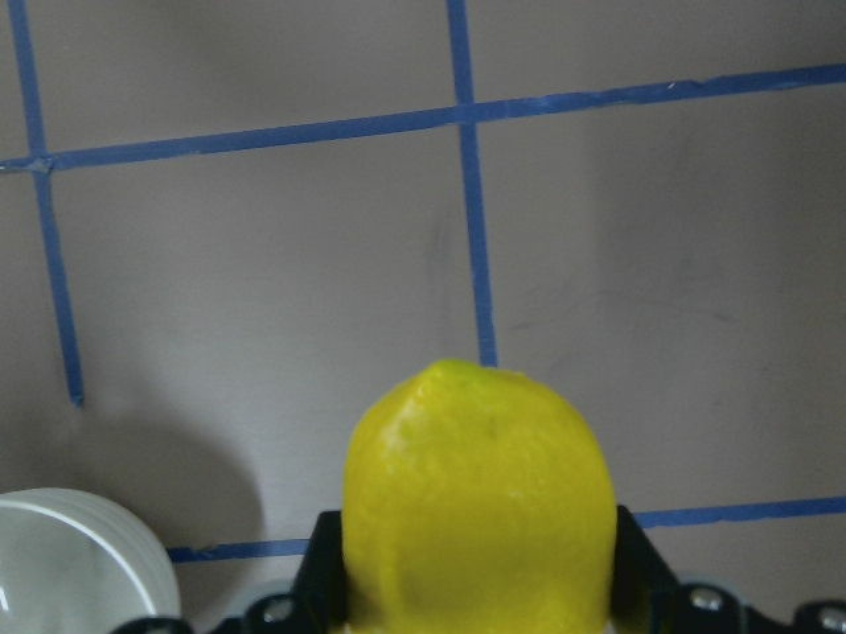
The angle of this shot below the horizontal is 82°.
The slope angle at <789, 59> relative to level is 0°.
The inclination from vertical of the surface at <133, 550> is 11°.
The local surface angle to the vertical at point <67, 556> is 89°.
